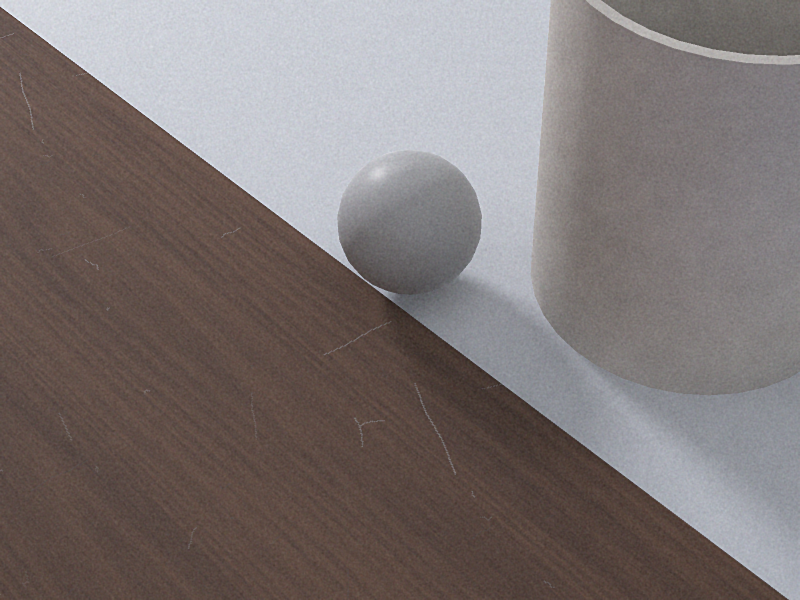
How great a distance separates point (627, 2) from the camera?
1.213 ft

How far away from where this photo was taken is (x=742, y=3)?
374 mm

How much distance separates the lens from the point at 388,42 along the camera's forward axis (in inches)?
18.61

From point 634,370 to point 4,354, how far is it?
0.170 metres

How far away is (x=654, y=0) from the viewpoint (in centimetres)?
37.3

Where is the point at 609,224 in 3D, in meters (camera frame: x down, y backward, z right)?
(-0.018, -0.334, 0.051)

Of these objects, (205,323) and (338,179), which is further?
(338,179)

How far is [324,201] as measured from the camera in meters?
0.417

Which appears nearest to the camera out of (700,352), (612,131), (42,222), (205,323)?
(612,131)

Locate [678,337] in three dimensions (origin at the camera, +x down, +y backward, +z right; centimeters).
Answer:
(1.0, -34.8, 7.1)

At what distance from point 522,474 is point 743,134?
0.102 meters

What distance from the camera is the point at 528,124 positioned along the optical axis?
441mm

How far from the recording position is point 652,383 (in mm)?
363

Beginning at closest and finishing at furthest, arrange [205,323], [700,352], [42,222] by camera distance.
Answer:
[700,352]
[205,323]
[42,222]

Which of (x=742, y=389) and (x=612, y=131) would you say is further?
(x=742, y=389)

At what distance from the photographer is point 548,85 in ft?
1.114

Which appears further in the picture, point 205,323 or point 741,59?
point 205,323

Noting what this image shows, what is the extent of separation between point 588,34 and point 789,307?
3.54 inches

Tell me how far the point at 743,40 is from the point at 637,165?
0.087 m

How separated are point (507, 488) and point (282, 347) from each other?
0.076 m

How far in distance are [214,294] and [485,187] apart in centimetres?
9.1

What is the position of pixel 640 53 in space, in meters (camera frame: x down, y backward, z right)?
(-0.053, -0.296, 0.052)

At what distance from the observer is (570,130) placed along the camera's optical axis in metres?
0.330
